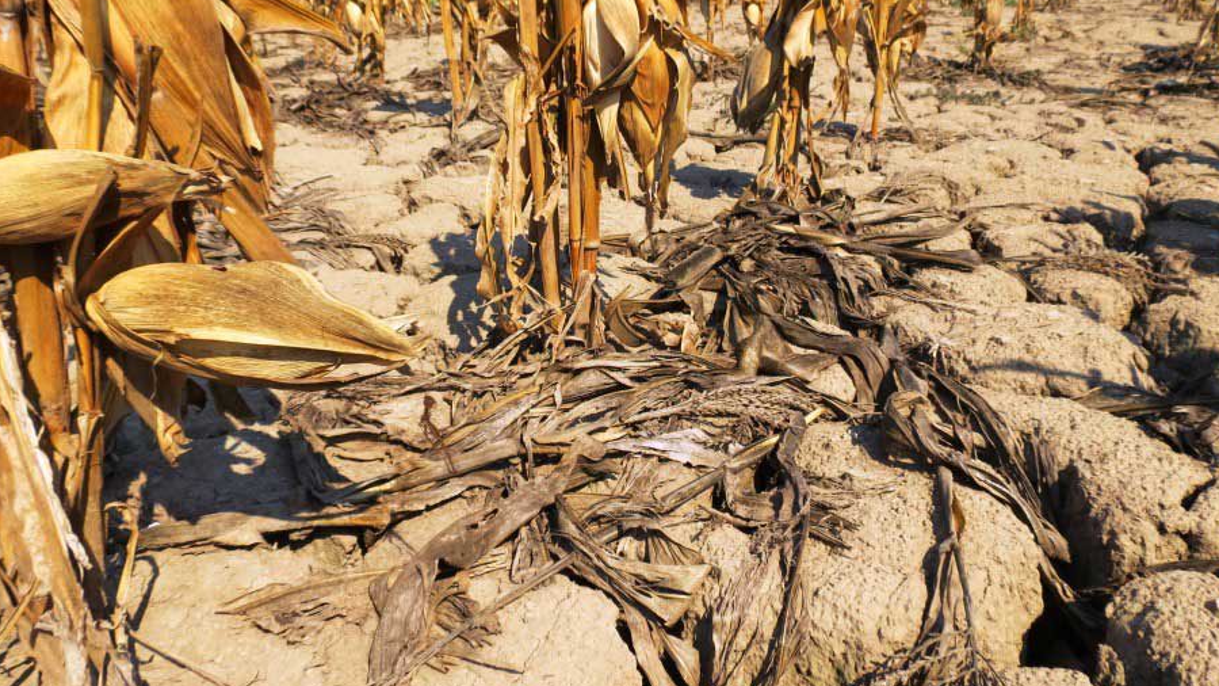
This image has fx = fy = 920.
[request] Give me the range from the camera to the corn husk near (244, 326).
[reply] About 54.7 centimeters.
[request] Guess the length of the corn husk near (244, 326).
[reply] About 20.0 centimeters.
